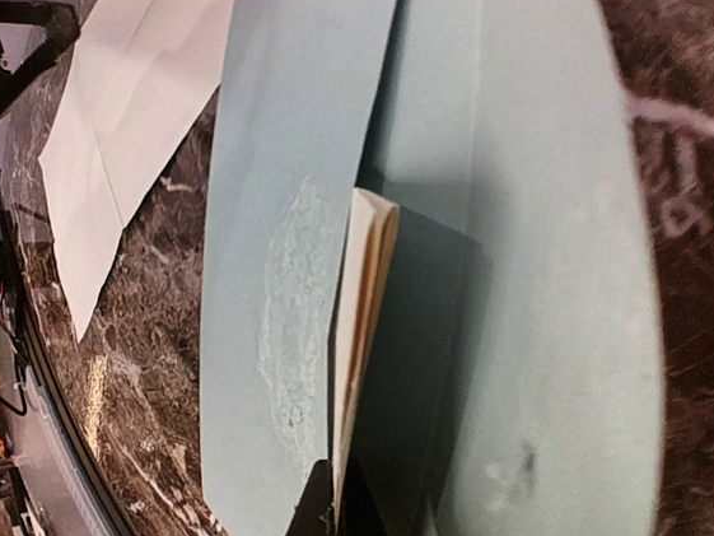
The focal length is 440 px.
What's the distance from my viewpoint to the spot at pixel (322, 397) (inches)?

It's 4.8 inches away.

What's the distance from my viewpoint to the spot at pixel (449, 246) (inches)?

It's 4.0 inches away.

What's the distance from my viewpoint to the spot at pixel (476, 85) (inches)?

It's 3.7 inches away.

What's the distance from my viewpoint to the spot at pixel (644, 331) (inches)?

It's 3.0 inches away.

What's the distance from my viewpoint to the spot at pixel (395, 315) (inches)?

It's 4.4 inches away.

